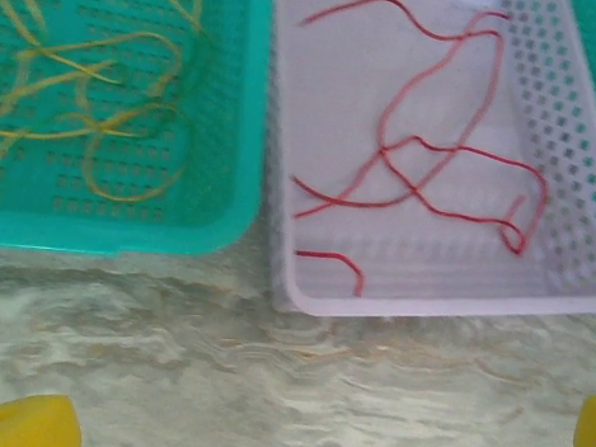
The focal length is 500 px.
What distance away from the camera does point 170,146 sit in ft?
1.177

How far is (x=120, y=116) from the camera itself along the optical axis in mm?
350

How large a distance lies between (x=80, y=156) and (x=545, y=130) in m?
0.368

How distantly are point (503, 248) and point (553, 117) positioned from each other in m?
0.119

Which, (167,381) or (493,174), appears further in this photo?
(493,174)

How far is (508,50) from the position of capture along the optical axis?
47.3 centimetres

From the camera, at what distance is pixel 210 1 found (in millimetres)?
389

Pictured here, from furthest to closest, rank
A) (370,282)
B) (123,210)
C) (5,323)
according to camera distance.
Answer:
(370,282) > (123,210) > (5,323)

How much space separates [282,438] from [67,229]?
0.623 feet

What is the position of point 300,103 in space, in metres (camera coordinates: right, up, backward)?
(0.002, 0.095, -0.399)

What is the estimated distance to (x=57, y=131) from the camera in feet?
1.118

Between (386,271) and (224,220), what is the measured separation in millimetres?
169

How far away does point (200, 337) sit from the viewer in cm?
32.6

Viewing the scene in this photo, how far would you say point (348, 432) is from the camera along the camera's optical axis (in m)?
0.330

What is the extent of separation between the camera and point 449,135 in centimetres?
43.0

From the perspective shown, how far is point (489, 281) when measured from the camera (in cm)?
39.5

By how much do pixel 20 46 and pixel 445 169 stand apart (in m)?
0.331

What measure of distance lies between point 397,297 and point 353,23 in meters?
0.244

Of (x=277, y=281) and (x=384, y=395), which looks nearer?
(x=277, y=281)

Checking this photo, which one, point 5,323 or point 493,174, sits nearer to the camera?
point 5,323

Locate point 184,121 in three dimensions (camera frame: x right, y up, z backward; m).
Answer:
(-0.081, 0.074, -0.367)

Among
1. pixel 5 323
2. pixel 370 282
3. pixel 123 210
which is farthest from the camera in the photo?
pixel 370 282

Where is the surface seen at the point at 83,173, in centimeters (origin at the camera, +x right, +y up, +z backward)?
(-14.2, 3.3, -33.7)
